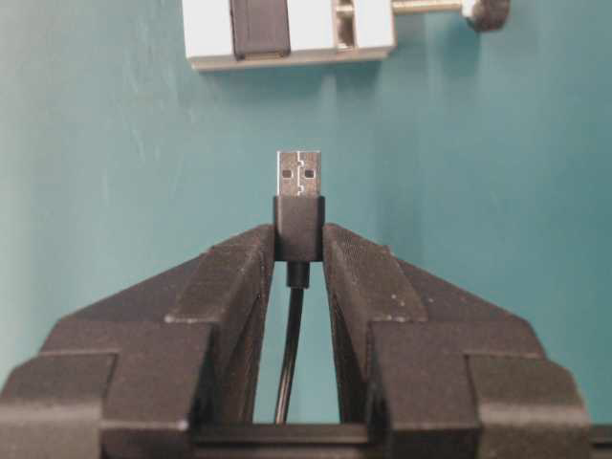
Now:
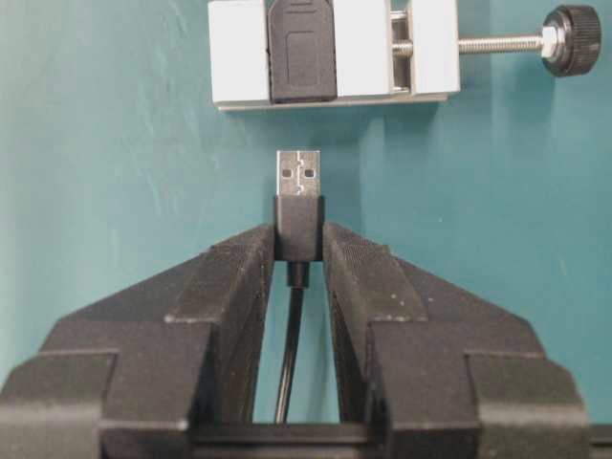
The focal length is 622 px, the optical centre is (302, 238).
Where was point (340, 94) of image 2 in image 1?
[293, 48]
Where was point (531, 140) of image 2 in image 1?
[461, 89]
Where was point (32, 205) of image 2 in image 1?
[35, 155]
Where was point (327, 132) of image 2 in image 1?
[287, 87]
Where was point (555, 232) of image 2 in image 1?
[485, 168]
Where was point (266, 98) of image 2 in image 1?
[231, 53]
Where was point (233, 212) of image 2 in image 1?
[209, 157]
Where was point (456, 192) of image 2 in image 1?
[399, 136]
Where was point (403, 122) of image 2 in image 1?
[351, 77]
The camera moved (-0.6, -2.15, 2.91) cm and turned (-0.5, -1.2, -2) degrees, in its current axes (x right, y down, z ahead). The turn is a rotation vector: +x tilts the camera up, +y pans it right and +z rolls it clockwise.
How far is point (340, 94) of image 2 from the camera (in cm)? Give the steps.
In image 1: (293, 48)
Lens distortion: small
Corrected for the turn = (293, 48) rotated by (0.5, 1.2, 2) degrees = (313, 42)
Parallax in y = 42 - 94 = -52 px
Pixels from centre = 42 - 238 = -196 px
Depth = (focal length × move down - pixels from centre × move ahead) / parallax = (622 × (-2.15) - (-196) × 2.91) / (-52) = (-1337.3 - (-570.36)) / (-52) = -766.94 / (-52) = 14.7 cm
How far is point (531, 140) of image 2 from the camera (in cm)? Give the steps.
In image 1: (461, 89)
Lens distortion: small
Corrected for the turn = (461, 89) rotated by (0.5, 1.2, 2) degrees = (481, 88)
Parallax in y = 88 - 140 = -52 px
Pixels from centre = 88 - 238 = -150 px
Depth = (focal length × move down - pixels from centre × move ahead) / parallax = (622 × (-2.15) - (-150) × 2.91) / (-52) = (-1337.3 - (-436.5)) / (-52) = -900.8 / (-52) = 17.3 cm
